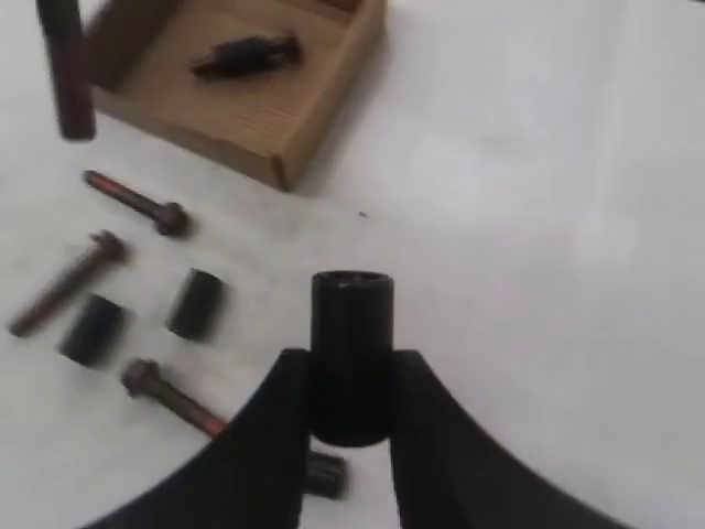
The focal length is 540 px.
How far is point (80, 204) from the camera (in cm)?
33.1
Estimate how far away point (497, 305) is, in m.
0.294
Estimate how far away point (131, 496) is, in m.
0.260
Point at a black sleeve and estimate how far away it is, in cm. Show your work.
Position in the image: (351, 332)
Edges: (310, 359), (392, 359)
Size in the image = 392 - 310 = 82 px
Physical size: about 1.7 cm
Distance from the camera = focal length * physical size / size in the image = 540 * 1.7 / 82 = 11.2 cm
